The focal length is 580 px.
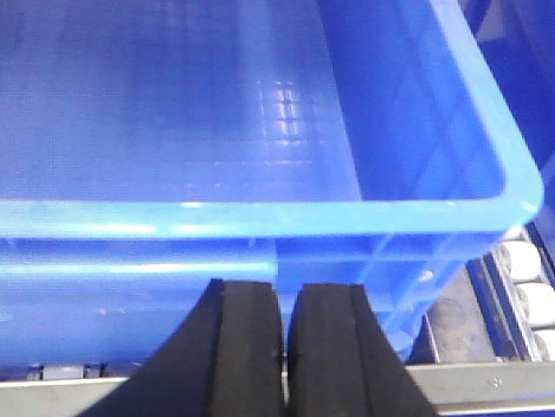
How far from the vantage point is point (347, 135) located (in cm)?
47.3

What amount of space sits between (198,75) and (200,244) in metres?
0.303

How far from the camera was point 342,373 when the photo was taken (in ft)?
0.310

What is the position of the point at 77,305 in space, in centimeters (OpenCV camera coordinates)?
(-7.9, 3.8, 23.2)

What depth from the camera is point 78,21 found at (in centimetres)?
51.8

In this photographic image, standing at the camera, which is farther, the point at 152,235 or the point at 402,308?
the point at 402,308

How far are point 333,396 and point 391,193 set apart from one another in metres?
0.304

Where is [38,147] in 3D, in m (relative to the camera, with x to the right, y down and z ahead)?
(-0.174, -0.045, 0.424)

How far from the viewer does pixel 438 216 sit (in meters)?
0.232

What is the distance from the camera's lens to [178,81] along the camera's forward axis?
49.1cm

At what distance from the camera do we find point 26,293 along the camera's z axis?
0.221 metres

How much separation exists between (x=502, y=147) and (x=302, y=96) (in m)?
0.251

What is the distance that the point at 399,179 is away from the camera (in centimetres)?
37.1

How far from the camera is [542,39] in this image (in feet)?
1.403

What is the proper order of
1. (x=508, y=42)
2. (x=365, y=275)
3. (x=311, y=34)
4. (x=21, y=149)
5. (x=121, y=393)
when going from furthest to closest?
(x=311, y=34) → (x=508, y=42) → (x=21, y=149) → (x=365, y=275) → (x=121, y=393)

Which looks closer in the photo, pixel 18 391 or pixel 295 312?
pixel 295 312

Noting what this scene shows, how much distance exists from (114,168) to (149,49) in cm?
14.2

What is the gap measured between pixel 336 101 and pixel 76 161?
0.718 feet

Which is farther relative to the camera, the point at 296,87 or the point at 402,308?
the point at 296,87

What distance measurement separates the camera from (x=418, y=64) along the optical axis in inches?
13.86

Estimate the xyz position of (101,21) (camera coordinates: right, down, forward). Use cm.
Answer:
(-15.9, -16.8, 52.3)

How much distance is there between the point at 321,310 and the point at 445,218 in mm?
134

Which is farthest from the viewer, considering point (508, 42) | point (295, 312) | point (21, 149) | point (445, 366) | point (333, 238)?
point (508, 42)
